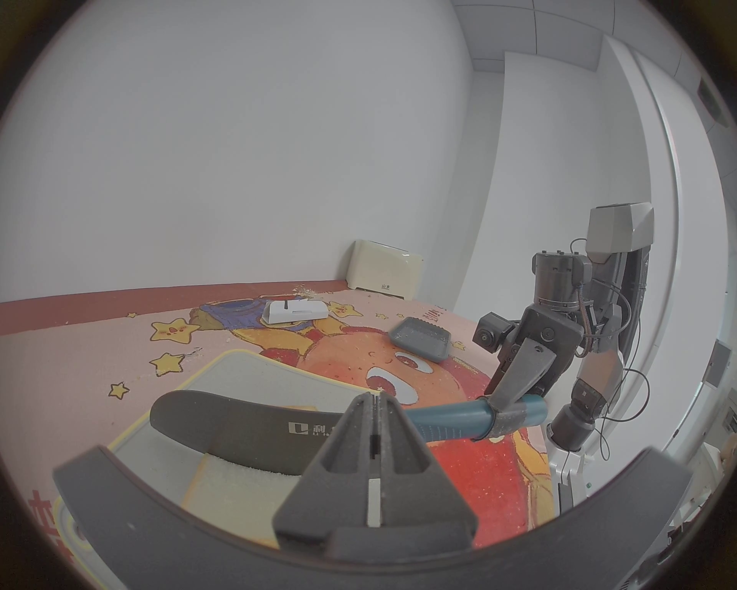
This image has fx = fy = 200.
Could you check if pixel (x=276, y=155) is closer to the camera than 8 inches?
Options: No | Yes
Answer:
No
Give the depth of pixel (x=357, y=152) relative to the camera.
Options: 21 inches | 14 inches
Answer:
21 inches
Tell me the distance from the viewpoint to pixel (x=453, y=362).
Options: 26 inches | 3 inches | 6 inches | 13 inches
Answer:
13 inches
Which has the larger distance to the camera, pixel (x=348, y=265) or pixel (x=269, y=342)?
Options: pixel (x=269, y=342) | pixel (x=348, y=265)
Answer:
pixel (x=348, y=265)
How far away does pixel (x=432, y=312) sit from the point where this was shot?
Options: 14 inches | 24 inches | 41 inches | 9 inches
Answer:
24 inches
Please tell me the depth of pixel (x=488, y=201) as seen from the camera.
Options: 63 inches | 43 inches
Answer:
43 inches
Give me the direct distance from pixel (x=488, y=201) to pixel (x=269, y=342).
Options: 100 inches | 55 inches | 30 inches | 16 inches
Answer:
55 inches
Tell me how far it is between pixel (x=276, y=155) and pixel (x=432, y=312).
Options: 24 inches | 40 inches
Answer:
24 inches
